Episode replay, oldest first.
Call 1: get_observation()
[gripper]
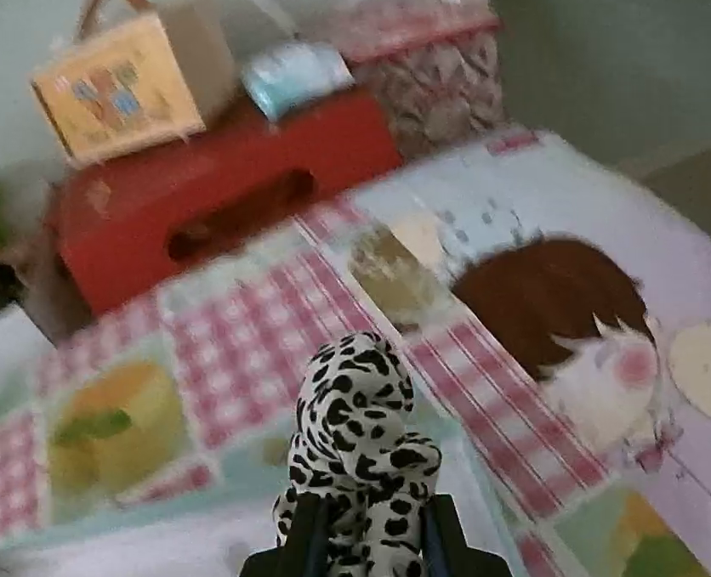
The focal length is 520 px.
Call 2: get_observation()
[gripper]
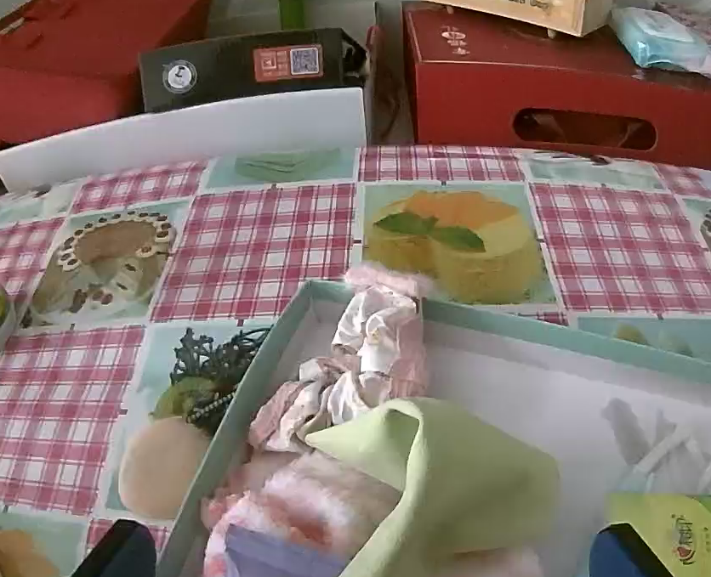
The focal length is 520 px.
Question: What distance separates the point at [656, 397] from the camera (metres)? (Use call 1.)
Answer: 0.216

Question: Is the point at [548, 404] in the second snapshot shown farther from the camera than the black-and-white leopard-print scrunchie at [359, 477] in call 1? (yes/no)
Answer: yes

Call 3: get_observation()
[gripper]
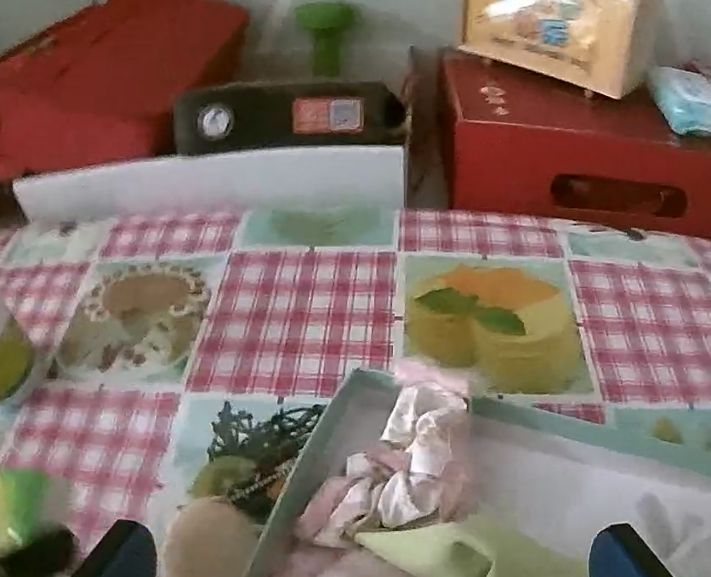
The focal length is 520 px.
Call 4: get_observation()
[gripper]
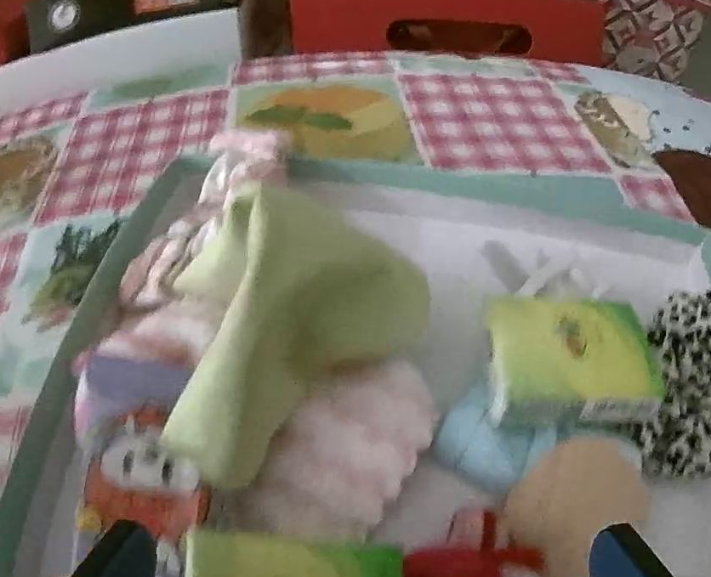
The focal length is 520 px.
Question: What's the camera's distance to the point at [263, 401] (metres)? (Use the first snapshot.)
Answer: 0.282

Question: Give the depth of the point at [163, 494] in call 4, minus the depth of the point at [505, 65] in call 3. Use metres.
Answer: -0.418

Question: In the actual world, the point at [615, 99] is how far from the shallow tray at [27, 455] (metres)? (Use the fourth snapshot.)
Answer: 0.449

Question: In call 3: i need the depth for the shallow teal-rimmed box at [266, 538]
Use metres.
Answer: 0.197

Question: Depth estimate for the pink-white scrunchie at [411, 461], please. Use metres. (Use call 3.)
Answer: 0.216

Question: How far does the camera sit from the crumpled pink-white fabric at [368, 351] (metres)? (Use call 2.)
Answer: 0.221

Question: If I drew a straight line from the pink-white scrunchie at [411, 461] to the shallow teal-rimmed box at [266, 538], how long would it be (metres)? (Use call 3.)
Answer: 0.071

